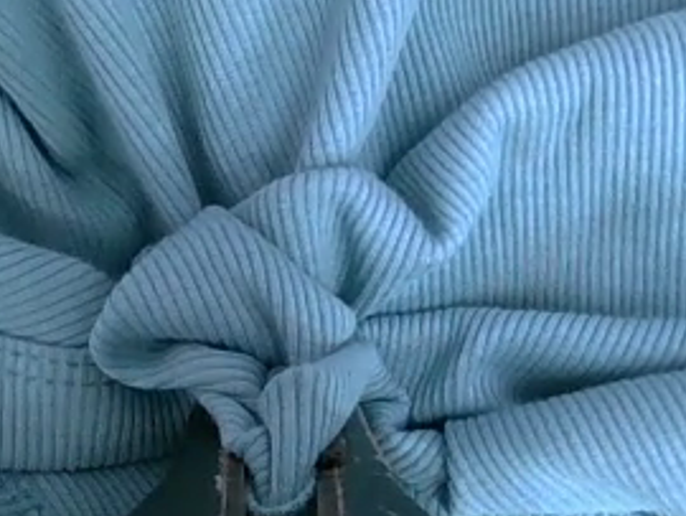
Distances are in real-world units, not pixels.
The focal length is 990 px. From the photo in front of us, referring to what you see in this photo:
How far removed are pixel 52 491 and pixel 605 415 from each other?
0.07 meters

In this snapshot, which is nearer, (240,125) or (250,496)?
(250,496)

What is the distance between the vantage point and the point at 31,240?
0.14 meters

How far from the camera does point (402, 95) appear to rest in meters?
0.14

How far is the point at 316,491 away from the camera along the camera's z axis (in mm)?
111

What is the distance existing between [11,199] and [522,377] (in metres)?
0.07

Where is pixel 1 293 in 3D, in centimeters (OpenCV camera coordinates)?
(-4.5, 0.5, 12.8)

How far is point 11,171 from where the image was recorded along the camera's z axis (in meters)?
0.14

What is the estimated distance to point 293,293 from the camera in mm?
123

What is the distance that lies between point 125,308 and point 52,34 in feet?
0.14

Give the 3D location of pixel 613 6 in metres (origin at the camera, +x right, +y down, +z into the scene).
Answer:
(0.039, -0.036, 0.146)

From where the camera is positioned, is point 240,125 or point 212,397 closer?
point 212,397

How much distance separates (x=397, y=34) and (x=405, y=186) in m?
0.02

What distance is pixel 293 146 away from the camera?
0.14 metres

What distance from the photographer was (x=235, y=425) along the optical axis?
0.371ft

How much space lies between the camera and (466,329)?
13.3 cm

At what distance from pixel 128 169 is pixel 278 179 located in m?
0.02

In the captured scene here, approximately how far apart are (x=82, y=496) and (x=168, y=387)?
25 millimetres

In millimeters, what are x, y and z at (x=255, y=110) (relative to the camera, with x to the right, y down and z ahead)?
(-12, -20, 138)

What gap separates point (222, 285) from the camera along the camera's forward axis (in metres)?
0.12
